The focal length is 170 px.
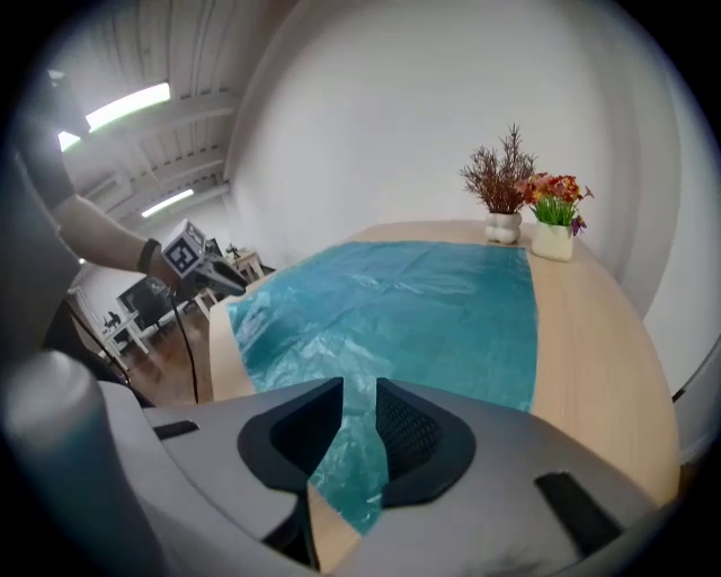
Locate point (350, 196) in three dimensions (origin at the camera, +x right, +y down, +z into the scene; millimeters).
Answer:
(-86, -671, 1117)

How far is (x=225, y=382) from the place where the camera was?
0.194 meters

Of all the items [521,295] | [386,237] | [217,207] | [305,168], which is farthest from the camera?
[217,207]

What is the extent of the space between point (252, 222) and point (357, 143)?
287.7cm

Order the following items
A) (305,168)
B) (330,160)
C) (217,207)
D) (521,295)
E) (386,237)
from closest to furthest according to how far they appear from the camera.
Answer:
(521,295)
(386,237)
(330,160)
(305,168)
(217,207)

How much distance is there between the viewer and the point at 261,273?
5.577 feet

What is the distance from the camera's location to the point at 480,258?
0.343 meters

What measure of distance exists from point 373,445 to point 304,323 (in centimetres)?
21.7

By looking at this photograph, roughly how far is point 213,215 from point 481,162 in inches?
215.72

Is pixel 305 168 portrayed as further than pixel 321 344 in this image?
Yes

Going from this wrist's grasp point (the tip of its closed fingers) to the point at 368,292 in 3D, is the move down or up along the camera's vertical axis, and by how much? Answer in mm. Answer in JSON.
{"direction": "up", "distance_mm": 49}

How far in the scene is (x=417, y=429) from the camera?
0.061 m

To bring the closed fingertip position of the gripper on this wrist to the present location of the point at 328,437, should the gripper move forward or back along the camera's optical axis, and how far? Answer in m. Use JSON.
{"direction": "back", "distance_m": 0.022}

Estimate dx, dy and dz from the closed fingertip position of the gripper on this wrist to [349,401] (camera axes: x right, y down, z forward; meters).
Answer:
(-0.006, 0.056, 0.043)

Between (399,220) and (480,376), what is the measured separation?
0.983 metres

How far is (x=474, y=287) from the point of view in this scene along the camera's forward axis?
25.7cm

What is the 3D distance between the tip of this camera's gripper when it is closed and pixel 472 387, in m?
0.117

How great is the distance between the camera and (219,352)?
0.856 feet

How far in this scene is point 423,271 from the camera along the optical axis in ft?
1.167

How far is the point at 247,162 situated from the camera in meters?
1.899

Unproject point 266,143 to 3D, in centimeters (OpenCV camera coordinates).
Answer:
(-108.9, -166.0, 139.9)

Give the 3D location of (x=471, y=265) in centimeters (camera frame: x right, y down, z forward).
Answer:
(23.4, -5.5, 32.8)

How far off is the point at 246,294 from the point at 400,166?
3.115 feet

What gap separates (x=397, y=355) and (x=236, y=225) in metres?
5.357

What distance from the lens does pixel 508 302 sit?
20.4cm

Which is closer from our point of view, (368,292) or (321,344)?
(321,344)
